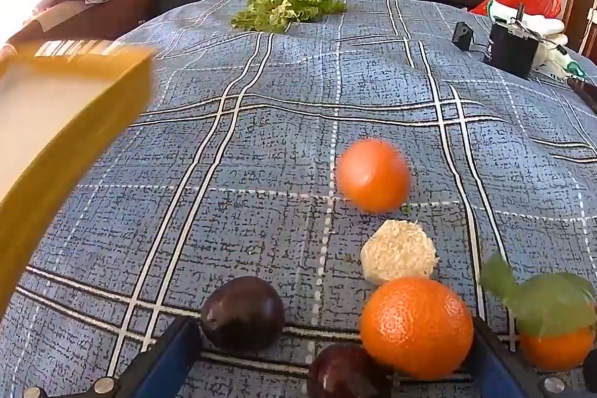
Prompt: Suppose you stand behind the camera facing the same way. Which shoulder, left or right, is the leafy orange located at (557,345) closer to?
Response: right

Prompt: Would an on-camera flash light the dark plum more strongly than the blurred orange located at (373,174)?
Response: yes

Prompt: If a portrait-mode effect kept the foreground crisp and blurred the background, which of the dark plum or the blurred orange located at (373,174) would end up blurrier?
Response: the blurred orange

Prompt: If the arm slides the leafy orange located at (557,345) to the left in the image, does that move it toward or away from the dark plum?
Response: toward

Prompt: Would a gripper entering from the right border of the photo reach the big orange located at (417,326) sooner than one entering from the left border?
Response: yes

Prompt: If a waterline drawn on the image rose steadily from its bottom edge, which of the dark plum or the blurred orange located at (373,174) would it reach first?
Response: the dark plum

